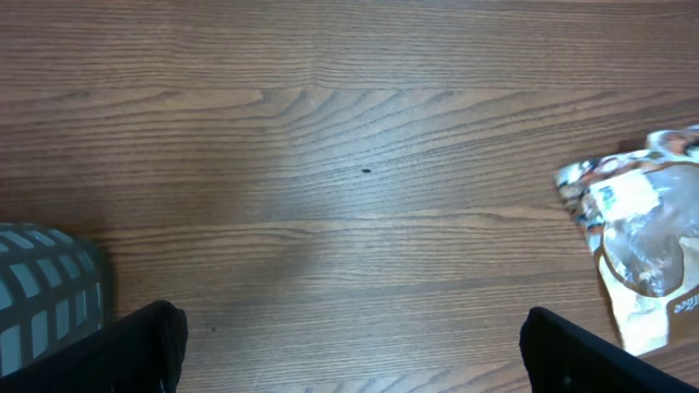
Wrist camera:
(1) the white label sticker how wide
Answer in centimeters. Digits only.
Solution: 5.6
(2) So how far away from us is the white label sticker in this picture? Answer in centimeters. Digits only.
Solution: 35.0
